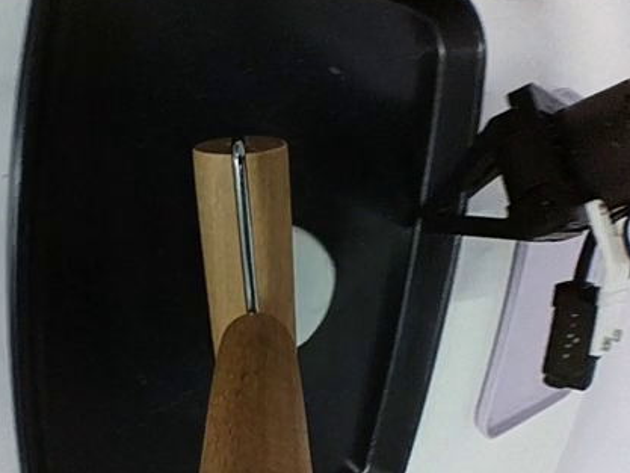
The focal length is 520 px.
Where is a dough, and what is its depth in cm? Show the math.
Position in the image: (316, 287)
Edge pixels: (313, 235), (317, 329)
Span in the image = √((317 − 313)² + (329 − 235)²) = 94 px
Real span ≈ 5.1 cm
Depth = focal length × real span / span in the image = 520 × 5.1 / 94 = 28.2 cm
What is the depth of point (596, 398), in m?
0.593
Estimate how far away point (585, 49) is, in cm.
39.5
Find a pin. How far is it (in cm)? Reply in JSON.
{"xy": [247, 238], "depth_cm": 14.9}
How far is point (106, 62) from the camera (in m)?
0.186
